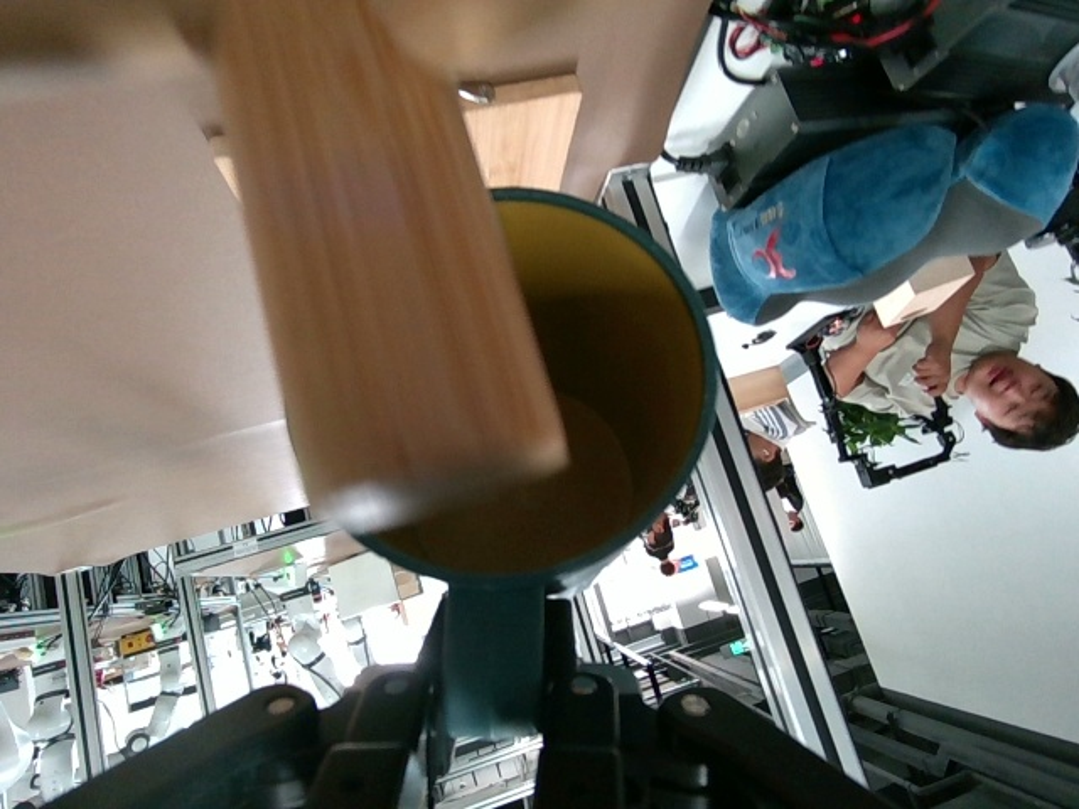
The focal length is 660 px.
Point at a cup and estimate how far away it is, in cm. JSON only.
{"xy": [616, 312], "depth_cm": 15.4}
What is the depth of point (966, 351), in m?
1.617
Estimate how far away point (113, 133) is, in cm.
37.0
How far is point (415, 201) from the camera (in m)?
0.143
